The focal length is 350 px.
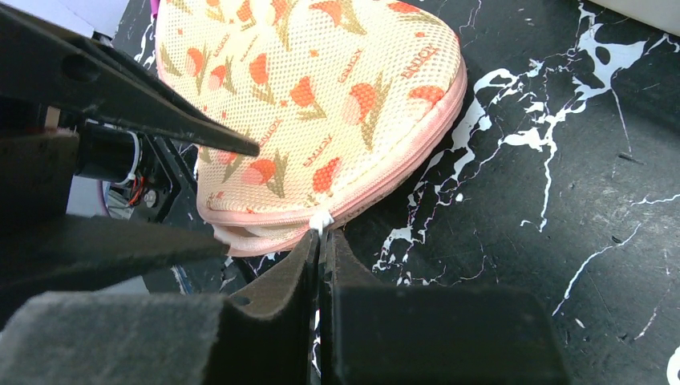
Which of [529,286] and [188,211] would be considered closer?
[529,286]

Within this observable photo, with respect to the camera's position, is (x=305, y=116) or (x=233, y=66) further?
(x=233, y=66)

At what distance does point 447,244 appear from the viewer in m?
0.193

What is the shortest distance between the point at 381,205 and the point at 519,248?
0.082 m

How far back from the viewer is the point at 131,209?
417 mm

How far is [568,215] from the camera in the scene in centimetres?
16.2

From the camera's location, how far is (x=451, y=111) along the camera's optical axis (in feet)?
0.503

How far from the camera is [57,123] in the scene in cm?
14.8

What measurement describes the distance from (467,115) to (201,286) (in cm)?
26.7

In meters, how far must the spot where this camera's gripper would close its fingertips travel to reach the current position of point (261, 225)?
0.035

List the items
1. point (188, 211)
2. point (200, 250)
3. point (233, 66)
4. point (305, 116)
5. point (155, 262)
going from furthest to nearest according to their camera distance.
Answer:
point (188, 211) > point (233, 66) > point (305, 116) > point (200, 250) > point (155, 262)

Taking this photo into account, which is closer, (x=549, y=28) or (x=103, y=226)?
(x=103, y=226)

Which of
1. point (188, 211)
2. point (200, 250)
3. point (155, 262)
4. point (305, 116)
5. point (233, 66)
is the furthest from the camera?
point (188, 211)

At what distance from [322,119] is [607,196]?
13.9 centimetres

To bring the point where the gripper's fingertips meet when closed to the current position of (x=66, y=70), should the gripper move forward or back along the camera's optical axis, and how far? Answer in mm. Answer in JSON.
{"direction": "back", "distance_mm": 50}

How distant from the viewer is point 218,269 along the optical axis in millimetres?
308

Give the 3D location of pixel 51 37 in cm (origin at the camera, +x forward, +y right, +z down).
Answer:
(9.4, -7.9, -4.3)

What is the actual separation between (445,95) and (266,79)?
109mm

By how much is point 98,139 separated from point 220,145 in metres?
0.299

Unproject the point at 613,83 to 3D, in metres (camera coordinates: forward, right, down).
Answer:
(0.160, 0.127, -0.052)

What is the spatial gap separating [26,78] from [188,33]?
170 millimetres

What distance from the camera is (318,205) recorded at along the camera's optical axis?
5.90 inches

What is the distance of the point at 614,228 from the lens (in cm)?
15.1

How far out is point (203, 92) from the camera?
222mm

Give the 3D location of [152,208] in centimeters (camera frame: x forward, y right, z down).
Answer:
(38.4, -20.8, 1.3)

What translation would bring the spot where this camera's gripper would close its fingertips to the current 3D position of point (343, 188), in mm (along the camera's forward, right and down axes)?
(0, 10, -21)

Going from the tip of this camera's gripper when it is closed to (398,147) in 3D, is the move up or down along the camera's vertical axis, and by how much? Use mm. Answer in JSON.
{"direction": "up", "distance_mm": 38}
